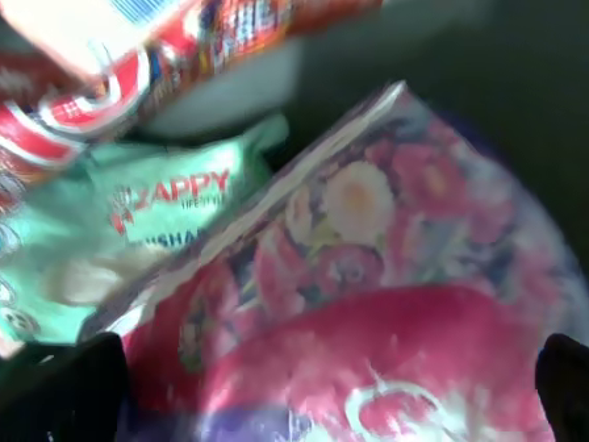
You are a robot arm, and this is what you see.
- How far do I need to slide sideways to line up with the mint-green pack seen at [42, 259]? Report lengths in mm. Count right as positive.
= -89
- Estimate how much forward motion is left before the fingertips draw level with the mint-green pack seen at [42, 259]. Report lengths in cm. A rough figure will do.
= 4
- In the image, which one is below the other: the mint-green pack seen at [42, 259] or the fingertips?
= the fingertips
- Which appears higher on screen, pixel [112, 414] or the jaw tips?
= the jaw tips
